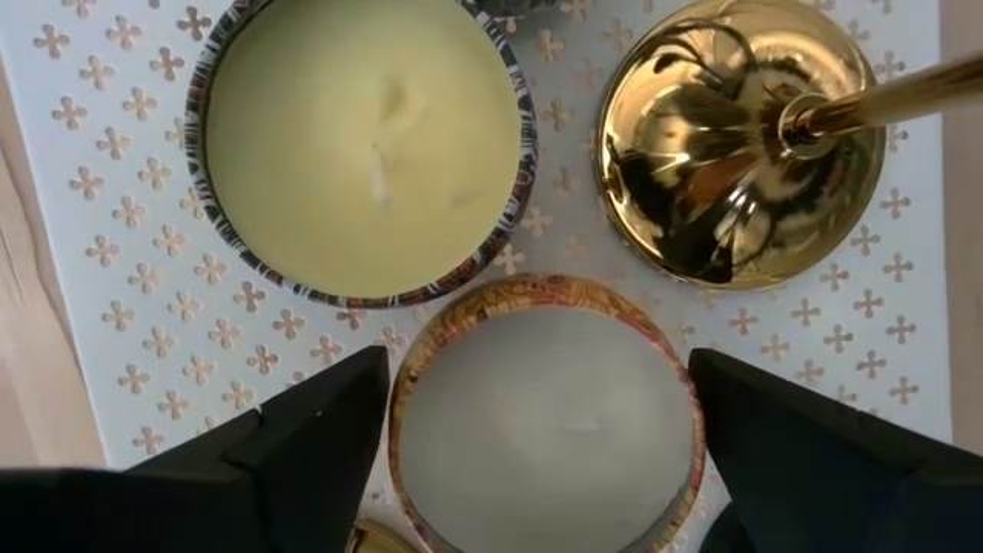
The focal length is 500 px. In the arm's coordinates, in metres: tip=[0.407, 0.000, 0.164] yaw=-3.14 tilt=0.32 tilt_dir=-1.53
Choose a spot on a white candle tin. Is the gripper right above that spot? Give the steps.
White candle tin: at (546, 409)
Where the gripper would land: (541, 368)
Offset right in the picture ≈ -0.001 m
Offset up in the picture ≈ -0.004 m
Picture right, in the arm's axes = (cos(yaw), sin(yaw)) = (cos(-3.14), sin(-3.14)) = (-1.000, -0.002)
Picture up, in the arm's axes = (-sin(yaw), cos(yaw)) = (0.002, -1.000)
Move = offset right · picture right + offset up · picture up = -0.001 · (-1.000, -0.002) + (-0.004) · (0.002, -1.000) = (0.001, 0.004) m
Goal = tip + move = (0.407, 0.000) + (0.001, 0.004) = (0.408, 0.004) m
Distance to move = √(0.001² + 0.004²) = 0.004 m
Lined up (within 0.02 m)? 0.004 < 0.02, so yes
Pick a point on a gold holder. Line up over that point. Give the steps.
Gold holder: at (739, 146)
Where the gripper would land: (541, 368)
Offset right in the picture ≈ 0.041 m
Offset up in the picture ≈ 0.047 m
Picture right, in the arm's axes = (cos(yaw), sin(yaw)) = (cos(-3.14), sin(-3.14)) = (-1.000, -0.002)
Picture up, in the arm's axes = (-sin(yaw), cos(yaw)) = (0.002, -1.000)
Move = offset right · picture right + offset up · picture up = 0.041 · (-1.000, -0.002) + 0.047 · (0.002, -1.000) = (-0.041, -0.047) m
Goal = tip + move = (0.407, 0.000) + (-0.041, -0.047) = (0.366, -0.047) m
Distance to move = √((-0.041)² + (-0.047)²) = 0.062 m
Lined up before the move (within 0.02 m)? 0.062 ≥ 0.02, so no
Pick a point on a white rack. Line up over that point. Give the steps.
White rack: at (108, 294)
Where the gripper would land: (541, 368)
Offset right in the picture ≈ -0.105 m
Offset up in the picture ≈ 0.016 m
Picture right, in the arm's axes = (cos(yaw), sin(yaw)) = (cos(-3.14), sin(-3.14)) = (-1.000, -0.002)
Picture up, in the arm's axes = (-sin(yaw), cos(yaw)) = (0.002, -1.000)
Move = offset right · picture right + offset up · picture up = -0.105 · (-1.000, -0.002) + 0.016 · (0.002, -1.000) = (0.105, -0.016) m
Goal = tip + move = (0.407, 0.000) + (0.105, -0.016) = (0.512, -0.016) m
Distance to move = √(0.105² + (-0.016)²) = 0.106 m
Lined up before the move (within 0.02 m)? 0.106 ≥ 0.02, so no
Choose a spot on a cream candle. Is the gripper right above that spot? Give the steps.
Cream candle: at (361, 139)
Where the gripper would land: (541, 368)
Offset right in the picture ≈ -0.033 m
Offset up in the picture ≈ 0.044 m
Picture right, in the arm's axes = (cos(yaw), sin(yaw)) = (cos(-3.14), sin(-3.14)) = (-1.000, -0.002)
Picture up, in the arm's axes = (-sin(yaw), cos(yaw)) = (0.002, -1.000)
Move = offset right · picture right + offset up · picture up = -0.033 · (-1.000, -0.002) + 0.044 · (0.002, -1.000) = (0.033, -0.044) m
Goal = tip + move = (0.407, 0.000) + (0.033, -0.044) = (0.440, -0.044) m
Distance to move = √(0.033² + (-0.044)²) = 0.055 m
Lined up (within 0.02 m)? 0.055 ≥ 0.02, so no
